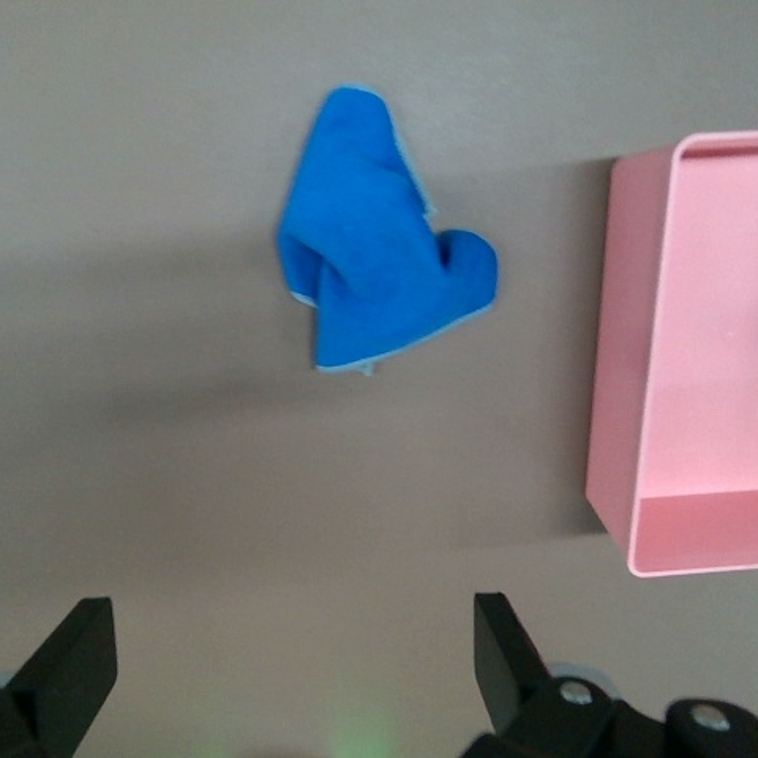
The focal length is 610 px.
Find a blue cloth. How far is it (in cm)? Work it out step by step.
Location: (387, 285)
Endpoints: (311, 133), (422, 340)
Apparent span = √((422 − 311)² + (340 − 133)²) = 235 px
True span ≈ 17.6 cm
Distance = focal length × true span ÷ apparent span = 610 × 17.6 ÷ 235 = 45.7 cm
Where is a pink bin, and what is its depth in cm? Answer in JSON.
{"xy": [714, 474], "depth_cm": 56.0}
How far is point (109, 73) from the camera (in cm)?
43.9
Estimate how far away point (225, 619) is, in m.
0.594
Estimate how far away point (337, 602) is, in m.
0.592
